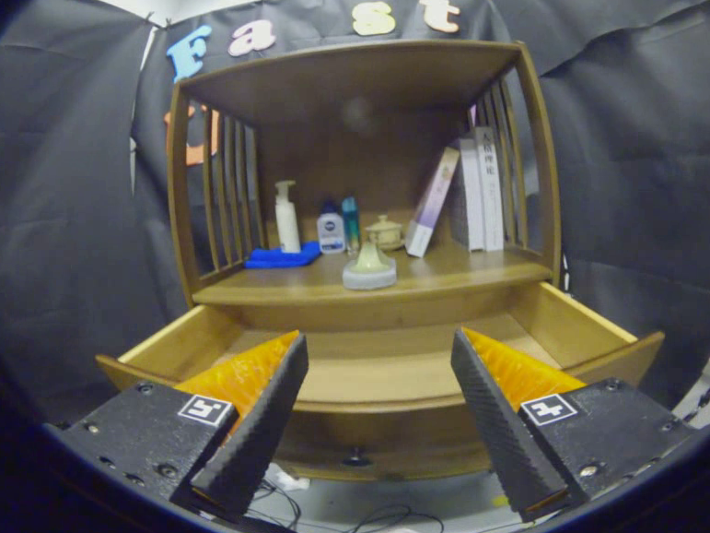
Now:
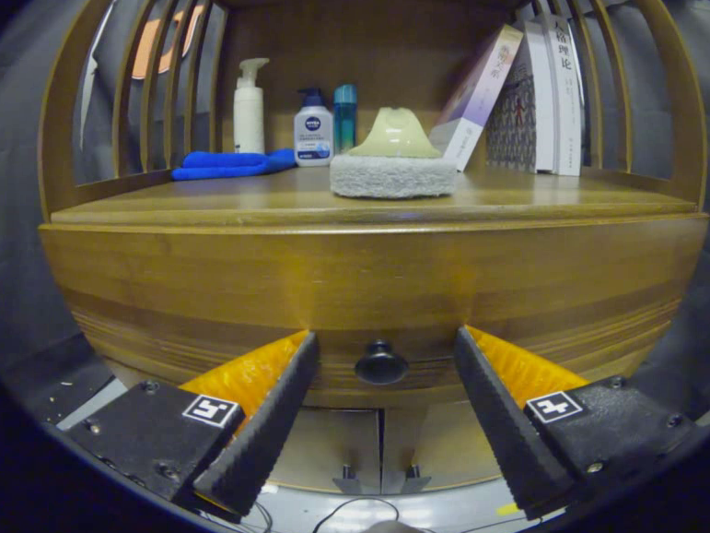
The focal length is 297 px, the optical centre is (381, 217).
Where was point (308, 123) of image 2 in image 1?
[327, 225]
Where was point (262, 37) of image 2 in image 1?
[286, 154]
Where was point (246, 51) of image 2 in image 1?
[276, 164]
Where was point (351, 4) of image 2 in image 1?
[344, 126]
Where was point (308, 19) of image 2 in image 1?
[315, 141]
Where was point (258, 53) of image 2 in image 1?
[287, 175]
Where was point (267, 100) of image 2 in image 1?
[298, 212]
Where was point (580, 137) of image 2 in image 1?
[501, 222]
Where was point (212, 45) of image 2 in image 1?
[250, 159]
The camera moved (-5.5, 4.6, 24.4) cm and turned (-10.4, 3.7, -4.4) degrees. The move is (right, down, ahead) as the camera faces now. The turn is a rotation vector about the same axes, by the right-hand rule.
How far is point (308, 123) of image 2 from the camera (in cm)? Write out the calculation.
Same point in image 1: (327, 225)
Lens distortion: too large to triangulate
Estimated depth ≈ 40.9 cm
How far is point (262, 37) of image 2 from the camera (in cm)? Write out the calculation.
Same point in image 1: (286, 154)
Lens distortion: too large to triangulate
Estimated depth ≈ 39.3 cm
